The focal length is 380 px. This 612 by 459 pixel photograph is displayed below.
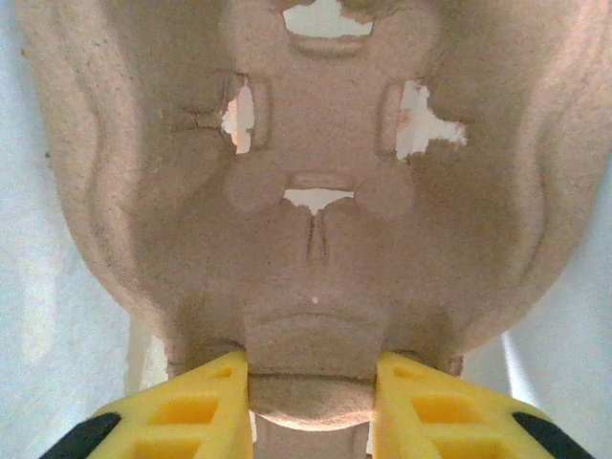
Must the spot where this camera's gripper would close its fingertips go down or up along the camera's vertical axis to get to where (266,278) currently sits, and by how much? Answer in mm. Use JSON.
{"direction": "up", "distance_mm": 24}

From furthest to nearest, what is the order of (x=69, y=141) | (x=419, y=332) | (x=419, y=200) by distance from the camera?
(x=419, y=200) → (x=419, y=332) → (x=69, y=141)

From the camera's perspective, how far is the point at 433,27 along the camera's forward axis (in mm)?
90

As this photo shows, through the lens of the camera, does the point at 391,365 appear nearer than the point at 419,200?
Yes

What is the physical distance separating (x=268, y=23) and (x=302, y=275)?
0.07m

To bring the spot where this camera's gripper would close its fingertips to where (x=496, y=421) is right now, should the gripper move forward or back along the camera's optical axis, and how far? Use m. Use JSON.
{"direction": "back", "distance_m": 0.033}

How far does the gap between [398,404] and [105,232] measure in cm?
6.5

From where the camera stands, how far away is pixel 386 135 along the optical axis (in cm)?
10.9

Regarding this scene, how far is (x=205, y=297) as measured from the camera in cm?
8.9

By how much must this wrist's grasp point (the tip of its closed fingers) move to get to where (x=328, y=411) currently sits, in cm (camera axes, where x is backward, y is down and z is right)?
(0.8, 0.6, 0.3)

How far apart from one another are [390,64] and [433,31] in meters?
0.01

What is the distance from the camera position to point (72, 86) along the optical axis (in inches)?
2.52

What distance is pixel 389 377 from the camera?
0.248 ft

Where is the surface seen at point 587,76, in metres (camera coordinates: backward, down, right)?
(-0.065, -0.028, 0.050)

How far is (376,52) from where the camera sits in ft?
0.32

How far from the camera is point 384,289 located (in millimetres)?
89

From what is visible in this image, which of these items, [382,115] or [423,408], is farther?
[382,115]

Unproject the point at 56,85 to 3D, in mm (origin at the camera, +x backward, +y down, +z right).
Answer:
(-63, -25, -43)

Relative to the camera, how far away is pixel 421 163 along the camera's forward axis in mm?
106

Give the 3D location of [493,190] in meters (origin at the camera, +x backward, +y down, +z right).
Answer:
(-0.080, -0.009, 0.040)

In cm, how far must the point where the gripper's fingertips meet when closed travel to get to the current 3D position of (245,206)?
5.0

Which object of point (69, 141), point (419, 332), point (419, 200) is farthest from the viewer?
point (419, 200)

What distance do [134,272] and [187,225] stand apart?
0.02 meters

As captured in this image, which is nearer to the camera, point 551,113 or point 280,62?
point 551,113

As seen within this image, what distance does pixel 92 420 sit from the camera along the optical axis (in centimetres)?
6.1

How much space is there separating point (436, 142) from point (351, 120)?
25 millimetres

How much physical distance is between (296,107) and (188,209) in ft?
0.14
